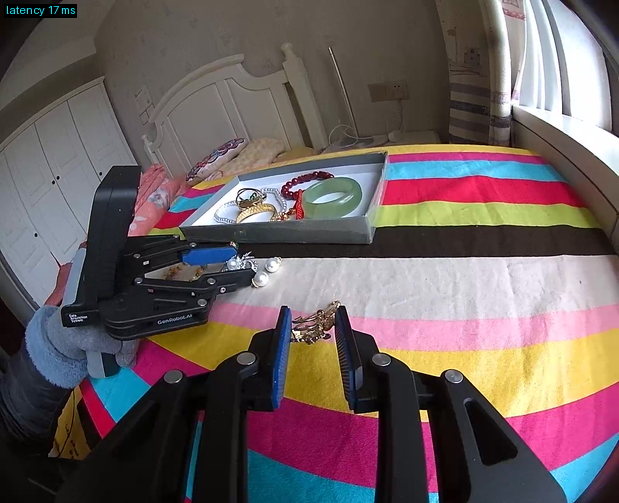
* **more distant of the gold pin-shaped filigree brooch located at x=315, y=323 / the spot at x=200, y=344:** The spot at x=200, y=344
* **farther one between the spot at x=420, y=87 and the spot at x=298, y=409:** The spot at x=420, y=87
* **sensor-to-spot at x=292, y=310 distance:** 18.9 centimeters
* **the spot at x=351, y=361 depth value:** 7.4 centimeters
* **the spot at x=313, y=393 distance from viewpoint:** 13.2 centimeters
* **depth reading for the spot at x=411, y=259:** 18.9 centimeters
